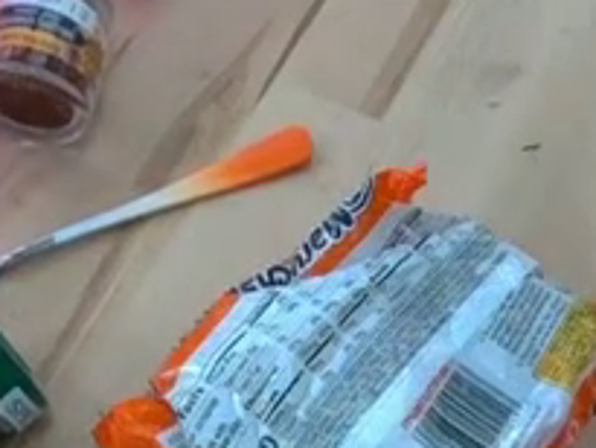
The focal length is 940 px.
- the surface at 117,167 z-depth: 0.341 m
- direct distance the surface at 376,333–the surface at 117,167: 0.124 m
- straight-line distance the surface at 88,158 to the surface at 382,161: 0.104 m
